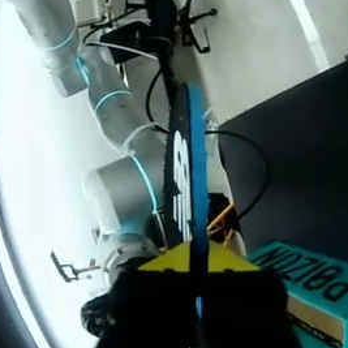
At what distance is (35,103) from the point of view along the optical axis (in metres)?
2.91

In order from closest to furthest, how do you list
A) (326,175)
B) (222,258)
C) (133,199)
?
(222,258)
(133,199)
(326,175)

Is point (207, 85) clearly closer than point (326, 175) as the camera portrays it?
No

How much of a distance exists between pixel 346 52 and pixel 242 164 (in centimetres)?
82.6

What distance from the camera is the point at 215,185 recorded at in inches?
123.59

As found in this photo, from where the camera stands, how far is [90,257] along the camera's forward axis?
3.05 meters

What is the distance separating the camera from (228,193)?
289.3 cm

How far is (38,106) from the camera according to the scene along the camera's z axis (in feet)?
9.59

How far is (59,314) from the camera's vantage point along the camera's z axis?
2943mm

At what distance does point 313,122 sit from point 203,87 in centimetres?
226.7

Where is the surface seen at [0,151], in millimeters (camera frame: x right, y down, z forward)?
(-2083, -208, 2814)

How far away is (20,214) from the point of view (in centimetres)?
286.8

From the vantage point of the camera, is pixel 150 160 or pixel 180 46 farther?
pixel 180 46

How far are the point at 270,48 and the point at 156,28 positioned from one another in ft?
3.83

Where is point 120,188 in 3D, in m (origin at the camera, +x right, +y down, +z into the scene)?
(-0.078, 0.022, 0.396)

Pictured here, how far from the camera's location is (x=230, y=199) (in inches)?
112.85

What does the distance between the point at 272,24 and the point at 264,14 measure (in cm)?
10.9

